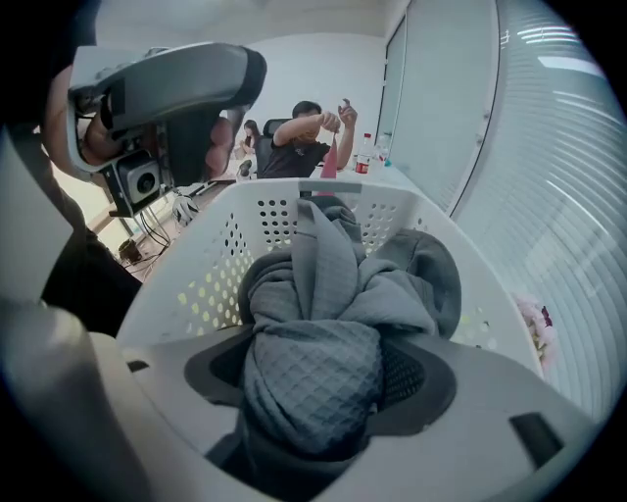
How do the spot at pixel 366,153 and the spot at pixel 283,197 compare, which is closer to the camera?
=> spot at pixel 283,197
quick check: the spot at pixel 377,165 or the spot at pixel 447,226 closer to cam?
=> spot at pixel 447,226
How far does the spot at pixel 207,233 lie from the point of view of this shot, in m?
=> 0.123
What distance is the spot at pixel 389,166 from the camera at, in m?
=> 0.983
How far does the spot at pixel 195,187 lie from the point of view of this shot, in m?
=> 2.846
